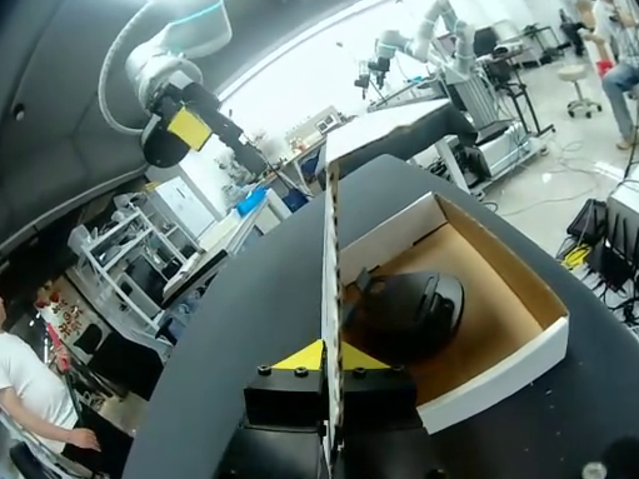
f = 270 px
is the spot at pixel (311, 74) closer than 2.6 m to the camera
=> No
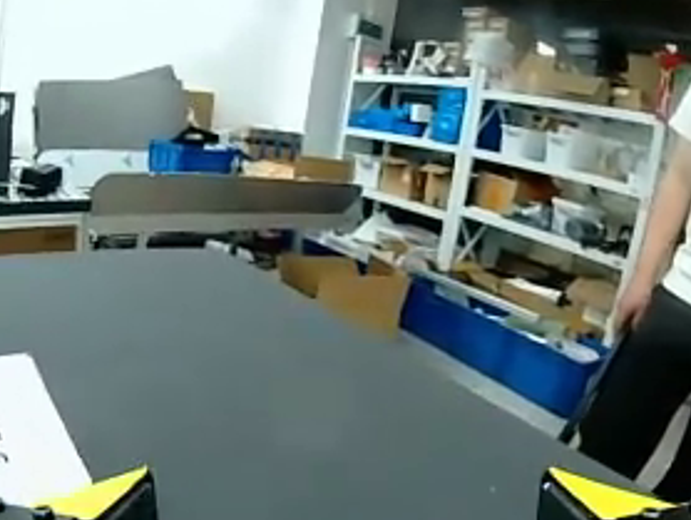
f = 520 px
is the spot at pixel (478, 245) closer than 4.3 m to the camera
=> Yes
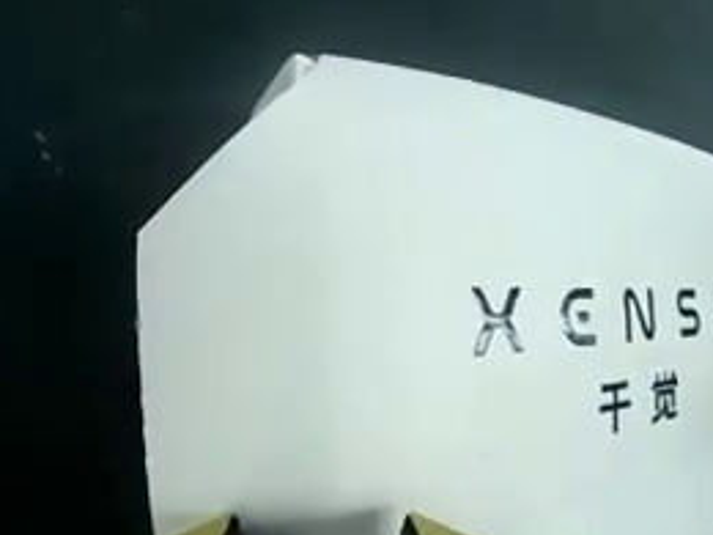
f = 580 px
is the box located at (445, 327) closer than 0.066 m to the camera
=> No
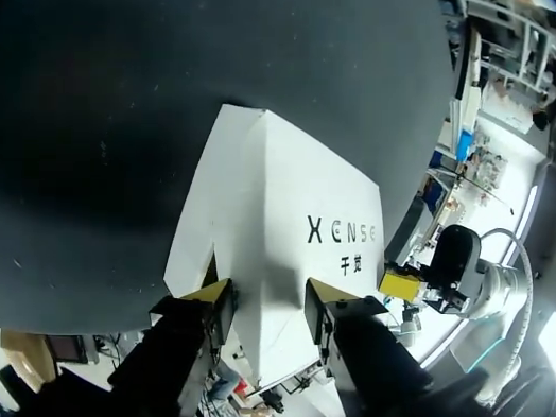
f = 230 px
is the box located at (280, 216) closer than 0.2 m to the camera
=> Yes
